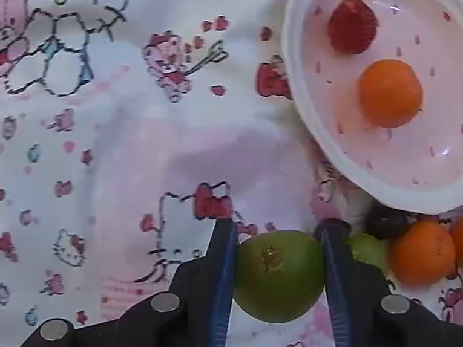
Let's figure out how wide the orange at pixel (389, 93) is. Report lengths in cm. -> 4.2 centimeters.
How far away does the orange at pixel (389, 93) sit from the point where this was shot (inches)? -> 8.6 inches.
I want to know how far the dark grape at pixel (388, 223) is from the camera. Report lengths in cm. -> 21.6 centimeters.
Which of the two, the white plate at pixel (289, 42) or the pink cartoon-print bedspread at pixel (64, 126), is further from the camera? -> The white plate.
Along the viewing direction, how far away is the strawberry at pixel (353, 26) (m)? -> 0.227 meters.
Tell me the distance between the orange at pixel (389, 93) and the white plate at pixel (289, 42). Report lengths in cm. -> 6.8 centimeters.
